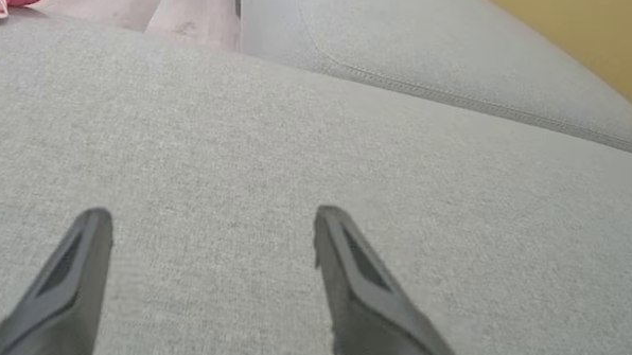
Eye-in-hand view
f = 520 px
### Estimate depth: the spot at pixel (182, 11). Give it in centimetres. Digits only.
167.6

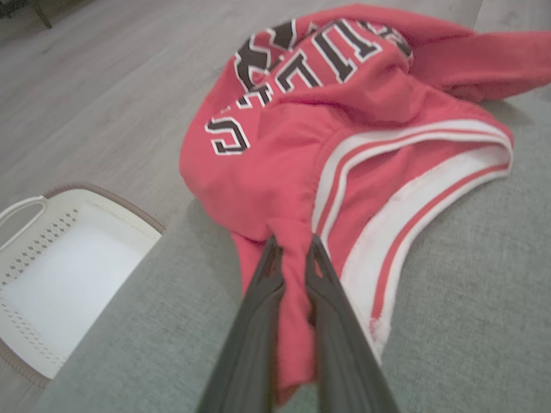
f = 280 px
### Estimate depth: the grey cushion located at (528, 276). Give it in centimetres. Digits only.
12.7

